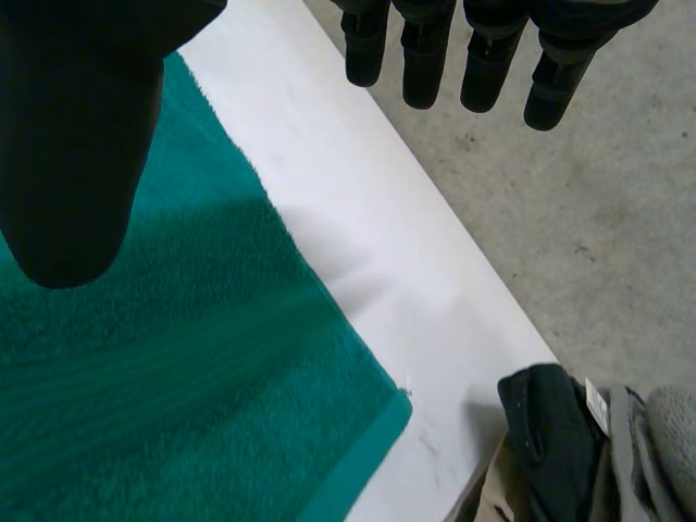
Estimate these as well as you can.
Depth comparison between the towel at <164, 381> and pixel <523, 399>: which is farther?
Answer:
Pixel <523, 399>.
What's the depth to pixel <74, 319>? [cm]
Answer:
15.2 centimeters.
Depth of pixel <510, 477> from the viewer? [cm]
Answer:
26.5 centimeters.
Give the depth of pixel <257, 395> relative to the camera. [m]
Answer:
0.192 meters.
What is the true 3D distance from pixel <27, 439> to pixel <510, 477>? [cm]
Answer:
25.6 centimeters.
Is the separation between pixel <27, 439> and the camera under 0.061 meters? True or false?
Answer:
False.
